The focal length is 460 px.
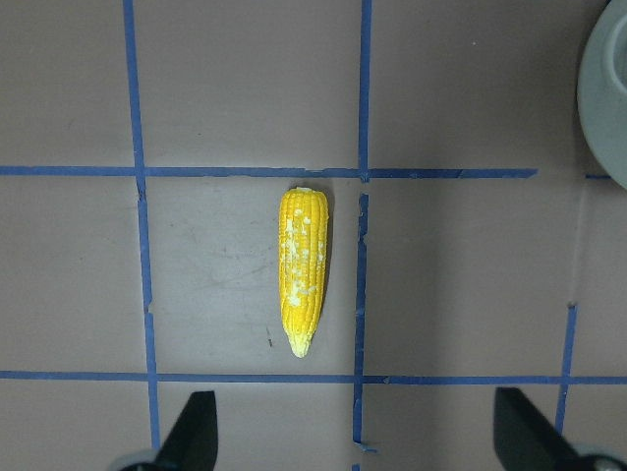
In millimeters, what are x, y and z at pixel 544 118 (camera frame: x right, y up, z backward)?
(239, 121, -470)

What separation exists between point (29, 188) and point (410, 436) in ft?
1.68

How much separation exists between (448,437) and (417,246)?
9.31 inches

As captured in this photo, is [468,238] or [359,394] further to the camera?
[359,394]

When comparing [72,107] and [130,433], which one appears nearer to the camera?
[72,107]

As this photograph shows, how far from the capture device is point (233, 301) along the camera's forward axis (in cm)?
51.1

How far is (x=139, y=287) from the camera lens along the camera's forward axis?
1.669 ft

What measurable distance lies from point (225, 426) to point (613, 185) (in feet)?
1.68

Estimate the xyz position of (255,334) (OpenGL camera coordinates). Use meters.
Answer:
(-0.066, -0.113, -0.519)

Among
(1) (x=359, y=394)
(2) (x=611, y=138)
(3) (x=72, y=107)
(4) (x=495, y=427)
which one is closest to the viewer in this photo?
(4) (x=495, y=427)

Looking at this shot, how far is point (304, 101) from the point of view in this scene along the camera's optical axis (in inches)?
18.47

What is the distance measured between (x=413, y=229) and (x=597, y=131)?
202mm

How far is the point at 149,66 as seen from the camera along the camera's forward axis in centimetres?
46.4

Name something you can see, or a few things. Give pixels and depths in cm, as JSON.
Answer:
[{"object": "pot", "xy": [607, 97], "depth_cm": 43.1}]

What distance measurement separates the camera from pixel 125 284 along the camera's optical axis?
20.02 inches

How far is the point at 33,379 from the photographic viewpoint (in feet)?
1.74

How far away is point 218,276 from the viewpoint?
0.51 meters

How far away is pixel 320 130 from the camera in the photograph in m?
0.47
